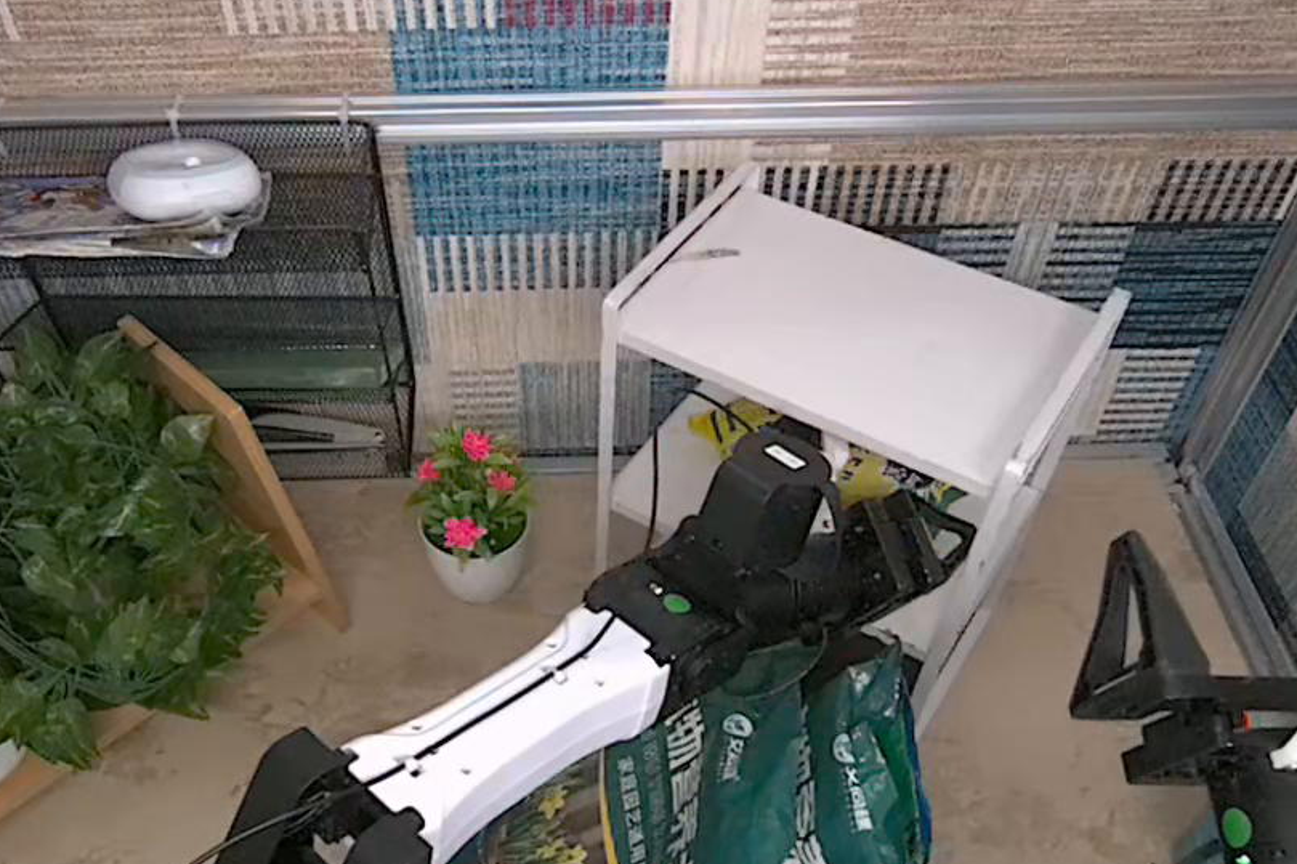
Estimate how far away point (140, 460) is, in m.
0.871
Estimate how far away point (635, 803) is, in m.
0.797
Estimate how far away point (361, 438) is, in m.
1.113
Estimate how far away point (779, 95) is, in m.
0.974
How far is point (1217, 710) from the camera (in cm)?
46.3
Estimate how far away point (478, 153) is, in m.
1.005
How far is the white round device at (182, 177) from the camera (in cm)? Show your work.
Endpoints: (103, 177), (262, 177)
True span ≈ 11.5 cm
Span in the image = 262 - 103 = 159 px
Focal length ≈ 1220 px
Distance = focal length × true span / span in the image = 1220 × 11.5 / 159 = 88.2 cm
